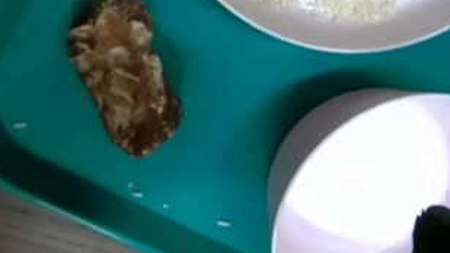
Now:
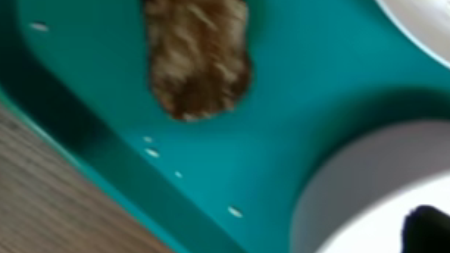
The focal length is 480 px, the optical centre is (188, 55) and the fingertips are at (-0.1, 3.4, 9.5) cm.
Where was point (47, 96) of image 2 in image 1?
[42, 175]
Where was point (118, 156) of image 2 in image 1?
[114, 207]
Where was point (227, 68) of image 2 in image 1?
[157, 105]
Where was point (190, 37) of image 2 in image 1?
[123, 92]
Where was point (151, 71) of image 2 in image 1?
[107, 127]
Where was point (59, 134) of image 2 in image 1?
[62, 203]
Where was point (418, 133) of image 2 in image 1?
[328, 107]
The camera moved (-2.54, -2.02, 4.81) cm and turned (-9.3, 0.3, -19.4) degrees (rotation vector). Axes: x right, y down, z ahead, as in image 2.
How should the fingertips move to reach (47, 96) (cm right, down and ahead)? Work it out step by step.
In image 1: (42, 175)
Lens distortion: small
Without the rotation = (42, 175) rotated by (9.3, -0.3, 19.4) degrees = (24, 42)
Shift in y = 42 - 96 = -54 px
Pixels from centre = 42 - 55 = -13 px
Depth = (focal length · move down - pixels from centre · move ahead) / shift = (480 · (-2.02) - (-13) · 4.81) / (-54) = (-969.6 - (-62.53)) / (-54) = -907.07 / (-54) = 16.8 cm
Right of the camera = (x - centre x) · depth / focal length = (47 - 188) · 16.8 / 480 = -4.9 cm
Down from the camera = (y - centre y) · depth / focal length = (96 - 55) · 16.8 / 480 = 1.4 cm
From the fingertips = (right, down, depth) - fingertips = (-4.9, 1.4, 16.8) - (-0.1, 3.4, 9.5) = (-4.8, -2.0, 7.3) cm
Is that point where the fingertips would close? no
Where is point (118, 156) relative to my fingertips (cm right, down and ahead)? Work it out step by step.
In image 1: (114, 207)
Lens distortion: small
Without the rotation = (114, 207) rotated by (9.3, -0.3, 19.4) degrees = (82, 94)
Shift in y = 94 - 156 = -62 px
Pixels from centre = 94 - 55 = 39 px
Depth = (focal length · move down - pixels from centre · move ahead) / shift = (480 · (-2.02) - 39 · 4.81) / (-62) = (-969.6 - 187.59) / (-62) = -1157.19 / (-62) = 18.7 cm
Right of the camera = (x - centre x) · depth / focal length = (118 - 188) · 18.7 / 480 = -2.7 cm
Down from the camera = (y - centre y) · depth / focal length = (156 - 55) · 18.7 / 480 = 3.9 cm
From the fingertips = (right, down, depth) - fingertips = (-2.7, 3.9, 18.7) - (-0.1, 3.4, 9.5) = (-2.6, 0.5, 9.2) cm
Is that point where the fingertips would close? no
